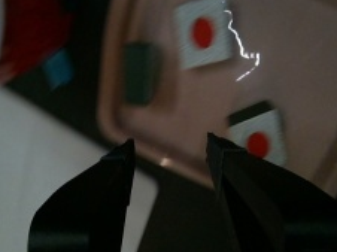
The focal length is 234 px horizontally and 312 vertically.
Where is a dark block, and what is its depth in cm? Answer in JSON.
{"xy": [143, 70], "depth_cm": 22.9}
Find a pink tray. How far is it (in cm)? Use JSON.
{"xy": [283, 20], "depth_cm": 20.2}
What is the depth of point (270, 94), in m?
0.22
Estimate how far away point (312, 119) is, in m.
0.21
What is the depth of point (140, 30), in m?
0.23
